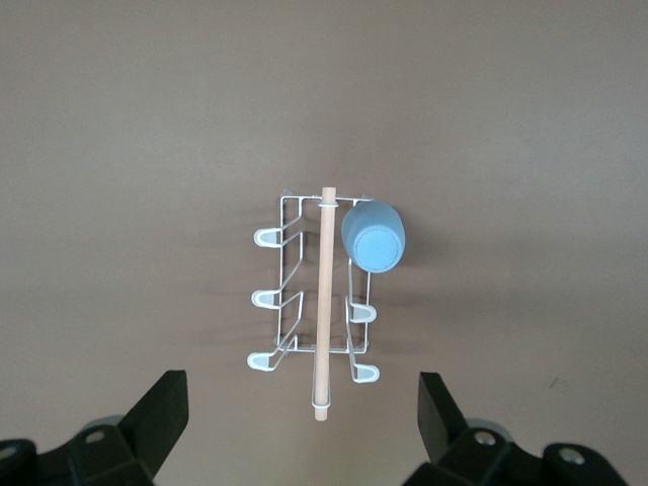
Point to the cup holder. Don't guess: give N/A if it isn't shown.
324,304
